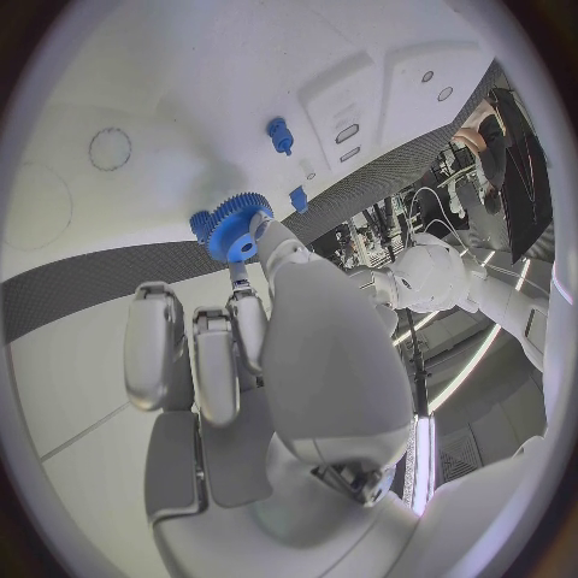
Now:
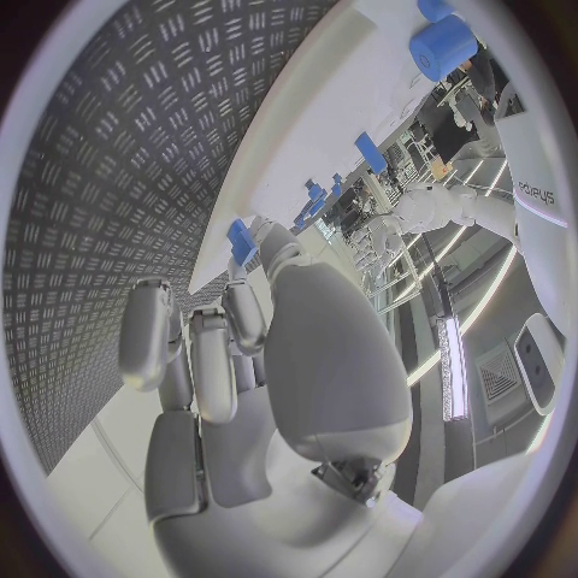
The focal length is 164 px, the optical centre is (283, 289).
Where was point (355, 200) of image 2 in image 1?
[338, 252]
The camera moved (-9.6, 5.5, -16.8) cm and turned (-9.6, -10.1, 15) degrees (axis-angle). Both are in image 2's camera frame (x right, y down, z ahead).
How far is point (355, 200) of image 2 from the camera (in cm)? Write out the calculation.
Same point in image 1: (338, 252)
Lens distortion: too large to triangulate
Depth by eye ≈ 173.6 cm
